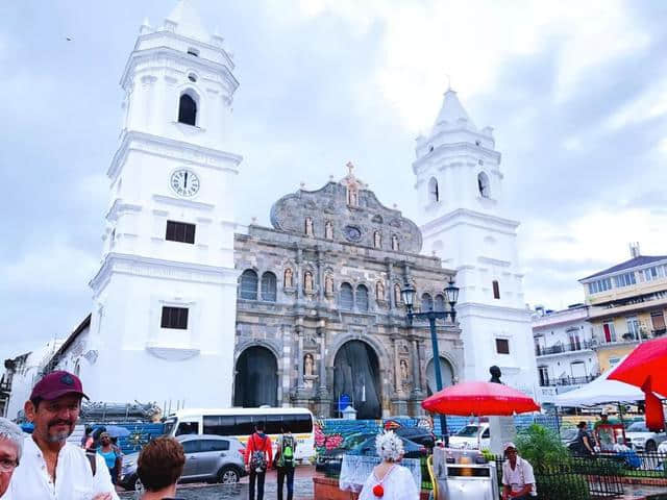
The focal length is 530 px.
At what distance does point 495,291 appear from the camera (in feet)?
106

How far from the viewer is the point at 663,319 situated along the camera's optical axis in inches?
1342

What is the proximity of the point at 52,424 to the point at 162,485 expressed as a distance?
68 cm

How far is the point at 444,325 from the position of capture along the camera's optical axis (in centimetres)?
3061

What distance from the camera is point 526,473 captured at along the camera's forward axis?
290 inches

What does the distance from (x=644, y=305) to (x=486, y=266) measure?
1185 centimetres

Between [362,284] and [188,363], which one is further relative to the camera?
[362,284]

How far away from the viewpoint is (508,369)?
30922mm

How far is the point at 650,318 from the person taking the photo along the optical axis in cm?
3484

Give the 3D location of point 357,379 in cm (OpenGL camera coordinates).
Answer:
(125, -661, -2692)

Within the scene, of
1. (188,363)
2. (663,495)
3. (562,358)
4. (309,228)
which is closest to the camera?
(663,495)

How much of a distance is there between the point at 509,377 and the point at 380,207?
12.5 metres

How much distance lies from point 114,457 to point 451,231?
26.8 m

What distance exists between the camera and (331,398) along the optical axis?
25156mm

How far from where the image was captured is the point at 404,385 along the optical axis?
2777 centimetres

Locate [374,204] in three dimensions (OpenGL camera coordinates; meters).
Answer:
(2.42, 2.66, -31.05)

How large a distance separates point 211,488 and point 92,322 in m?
13.0

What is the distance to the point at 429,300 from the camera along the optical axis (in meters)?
30.8

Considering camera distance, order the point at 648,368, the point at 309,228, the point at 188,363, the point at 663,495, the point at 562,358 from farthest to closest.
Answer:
the point at 562,358 → the point at 309,228 → the point at 188,363 → the point at 663,495 → the point at 648,368

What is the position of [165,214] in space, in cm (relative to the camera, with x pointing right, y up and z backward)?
(-739, 158, -2319)

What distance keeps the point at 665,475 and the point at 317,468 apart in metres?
7.33

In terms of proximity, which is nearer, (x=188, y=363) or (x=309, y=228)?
(x=188, y=363)

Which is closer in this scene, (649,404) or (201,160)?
(649,404)
